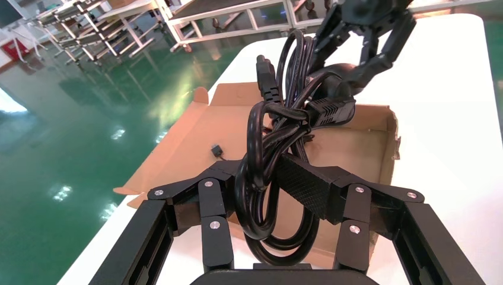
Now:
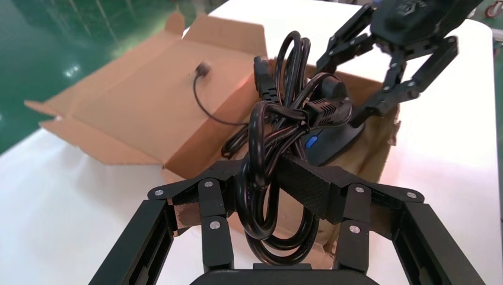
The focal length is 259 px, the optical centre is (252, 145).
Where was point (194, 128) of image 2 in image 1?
hidden
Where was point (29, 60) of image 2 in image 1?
[87, 139]
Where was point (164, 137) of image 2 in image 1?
hidden
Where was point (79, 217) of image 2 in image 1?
[167, 268]
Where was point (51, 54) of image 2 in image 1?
[102, 129]
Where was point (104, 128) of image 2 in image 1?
hidden
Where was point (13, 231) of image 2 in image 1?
out of view
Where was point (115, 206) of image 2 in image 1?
[191, 255]
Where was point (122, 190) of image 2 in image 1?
[193, 241]
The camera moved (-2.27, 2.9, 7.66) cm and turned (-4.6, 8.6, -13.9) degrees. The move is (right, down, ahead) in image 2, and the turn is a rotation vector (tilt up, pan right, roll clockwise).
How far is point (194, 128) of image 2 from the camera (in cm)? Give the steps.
Match in image 1: hidden, so can't triangulate
Depth: about 29.7 cm
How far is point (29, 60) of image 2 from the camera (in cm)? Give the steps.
Match in image 1: (87, 139)
Lens distortion: small
Corrected for the turn = (87, 139) rotated by (4.6, -8.6, 13.9) degrees = (34, 66)
Disparity in y = 66 - 60 = 6 px, too small to triangulate
Depth: about 206.8 cm
